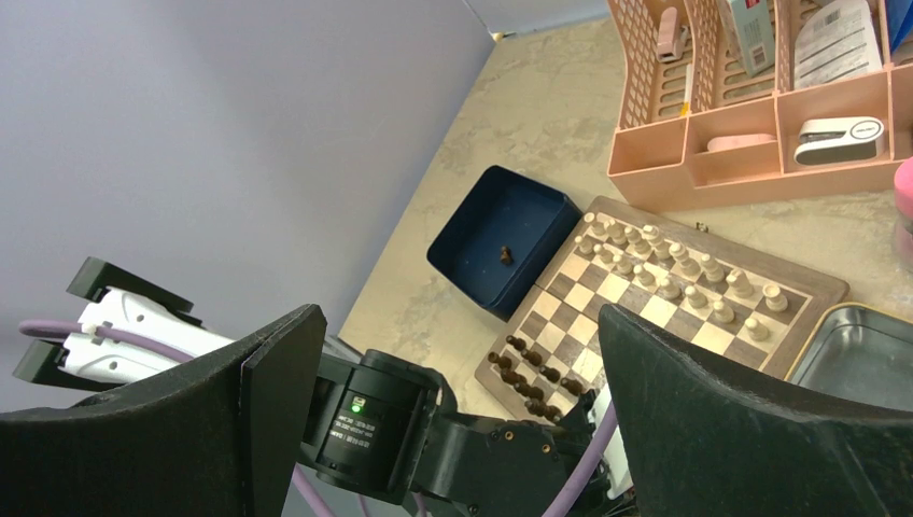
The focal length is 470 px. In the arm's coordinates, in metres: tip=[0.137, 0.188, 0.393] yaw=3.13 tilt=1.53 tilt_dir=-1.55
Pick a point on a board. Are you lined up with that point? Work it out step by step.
Board: at (581, 282)
Going straight down, the gripper lands at: (736, 486)
Gap right in the picture ≈ -0.098 m
Gap up in the picture ≈ 0.237 m
Picture right, in the arm's axes = (cos(yaw), sin(yaw)) = (cos(3.13), sin(3.13)) = (-1.000, 0.012)
Picture up, in the arm's axes = (-sin(yaw), cos(yaw)) = (-0.012, -1.000)
Move = gap right × picture right + gap up × picture up = -0.098 × (-1.000, 0.012) + 0.237 × (-0.012, -1.000) = (0.095, -0.238) m
Target = tip + move = (0.137, 0.188) + (0.095, -0.238) = (0.232, -0.050) m
Length of the move = √(0.095² + (-0.238)²) = 0.256 m
Lined up (within 0.02 m)? 0.256 ≥ 0.02, so no
